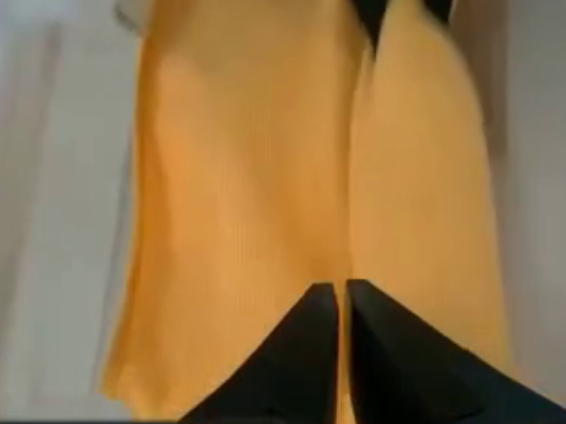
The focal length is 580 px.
the spot at pixel (20, 328) depth - 21.9 cm
Euclidean distance the spot at pixel (253, 74) to the towel at (240, 183) - 4.1 cm
depth at the towel at (240, 183) - 19.4 cm
camera distance difference the spot at pixel (190, 40) vs the spot at pixel (222, 401) - 15.6 cm
camera range to the spot at pixel (140, 238) - 20.4 cm
the spot at pixel (13, 271) depth - 22.7 cm
the spot at pixel (355, 328) depth value - 8.9 cm
